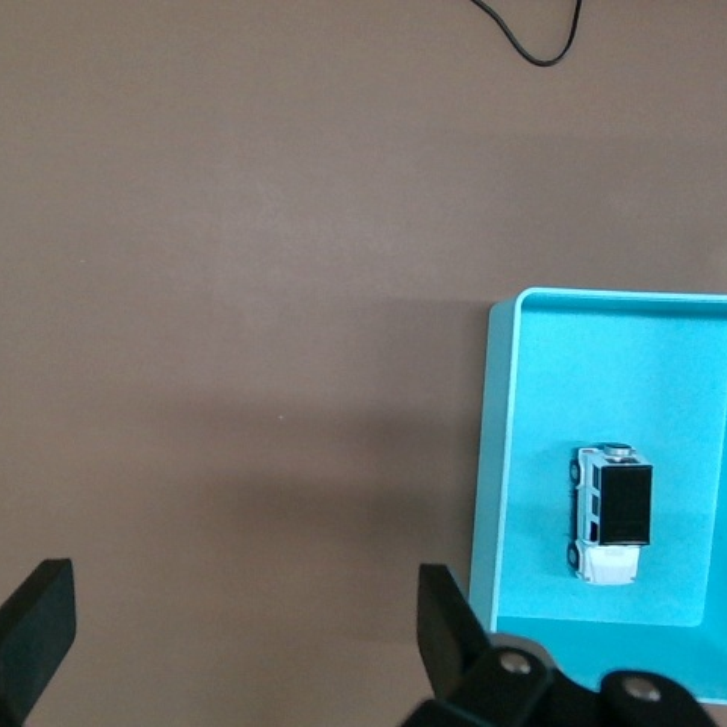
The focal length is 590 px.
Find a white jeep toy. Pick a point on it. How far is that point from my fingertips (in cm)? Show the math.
Where the fingertips would meet: at (251, 579), depth ≈ 16.4 cm
White jeep toy: at (611, 476), depth ≈ 49.5 cm
Ahead = object depth − fingertip depth = 49.5 − 16.4 = 33.1 cm
Right of the fingertips ≈ 28.4 cm
Down from the fingertips ≈ 3.4 cm
Distance = √(ahead² + right² + down²) = √(33.1² + 28.4² + 3.4²) = 43.7 cm
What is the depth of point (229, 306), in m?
0.549
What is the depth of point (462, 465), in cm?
55.3
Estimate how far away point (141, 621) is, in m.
0.582
